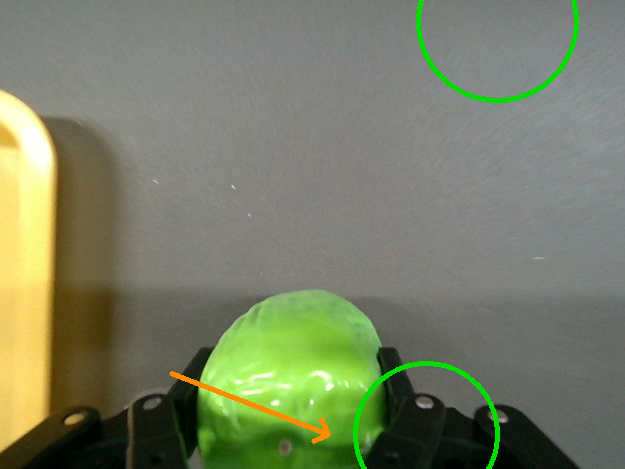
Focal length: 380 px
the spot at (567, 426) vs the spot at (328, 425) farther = the spot at (567, 426)
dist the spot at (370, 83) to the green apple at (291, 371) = 153 millimetres
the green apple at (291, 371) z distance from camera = 118 millimetres
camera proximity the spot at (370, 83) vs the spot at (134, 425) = the spot at (134, 425)
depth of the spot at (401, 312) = 202 millimetres
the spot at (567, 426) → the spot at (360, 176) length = 173 millimetres
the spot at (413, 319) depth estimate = 202 millimetres
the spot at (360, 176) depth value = 202 millimetres
